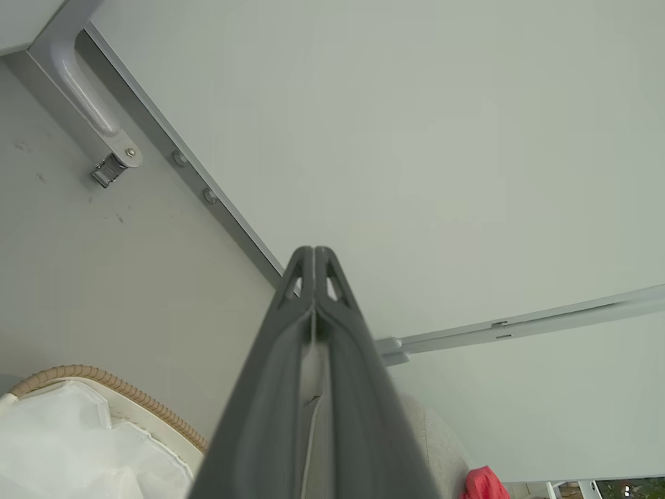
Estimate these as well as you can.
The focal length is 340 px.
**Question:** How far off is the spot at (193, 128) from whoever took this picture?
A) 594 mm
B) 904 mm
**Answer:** A

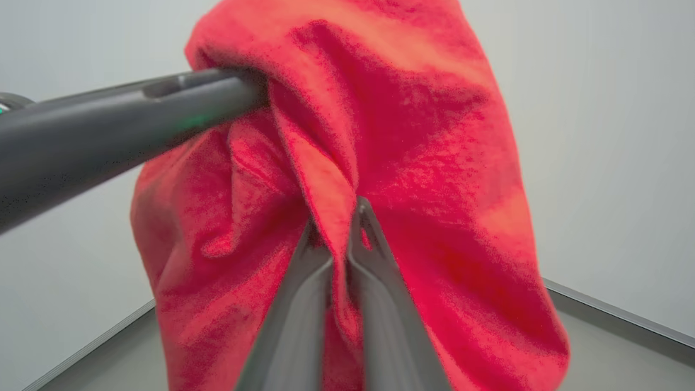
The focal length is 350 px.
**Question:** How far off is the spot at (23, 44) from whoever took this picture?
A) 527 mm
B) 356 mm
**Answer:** B

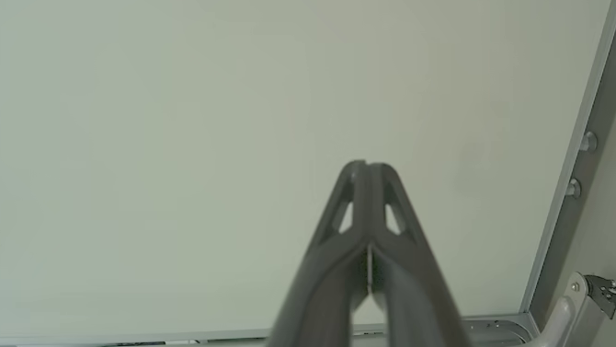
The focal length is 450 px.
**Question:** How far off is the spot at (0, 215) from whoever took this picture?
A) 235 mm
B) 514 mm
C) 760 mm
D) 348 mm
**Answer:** C

